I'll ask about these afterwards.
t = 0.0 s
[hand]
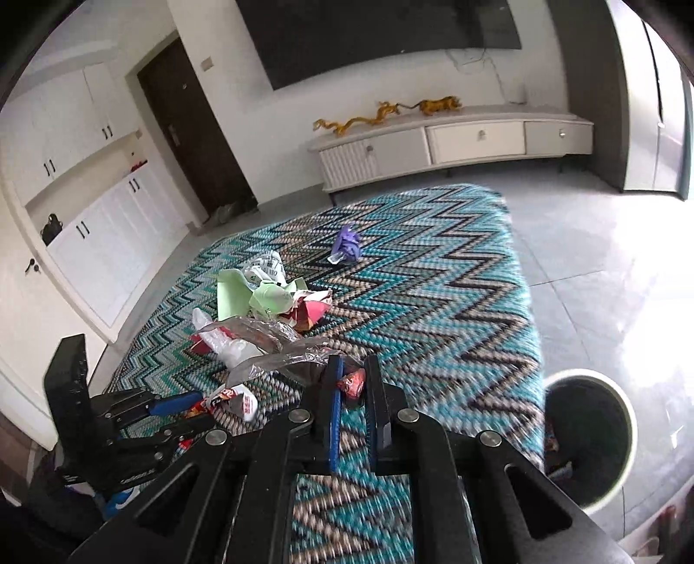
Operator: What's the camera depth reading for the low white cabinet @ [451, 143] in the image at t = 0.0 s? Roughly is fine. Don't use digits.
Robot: one thousand two hundred three millimetres
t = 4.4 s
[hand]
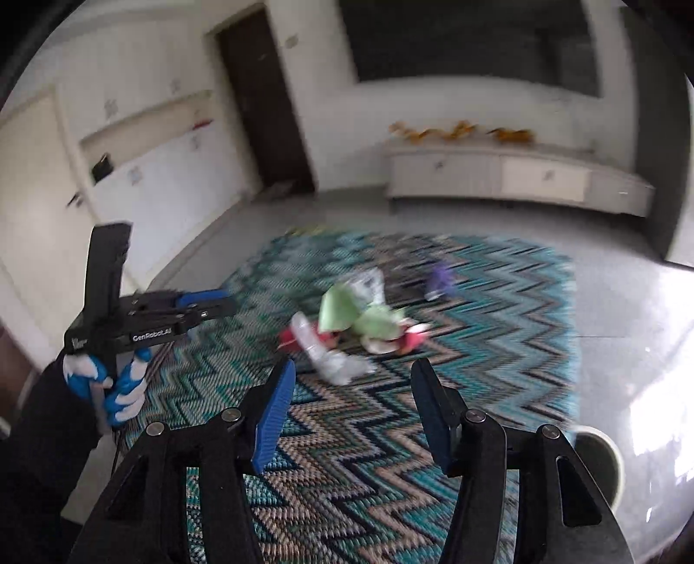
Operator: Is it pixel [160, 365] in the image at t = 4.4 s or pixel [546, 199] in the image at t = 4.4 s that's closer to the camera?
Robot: pixel [160, 365] in the image at t = 4.4 s
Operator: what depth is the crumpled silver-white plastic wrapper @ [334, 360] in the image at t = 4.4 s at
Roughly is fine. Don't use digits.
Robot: two hundred seventy-three millimetres
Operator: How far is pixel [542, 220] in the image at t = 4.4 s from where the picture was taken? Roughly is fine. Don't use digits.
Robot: one thousand two hundred twelve millimetres
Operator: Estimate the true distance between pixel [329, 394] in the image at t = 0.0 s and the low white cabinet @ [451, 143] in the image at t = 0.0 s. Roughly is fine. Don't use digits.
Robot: one thousand four hundred ninety-nine millimetres
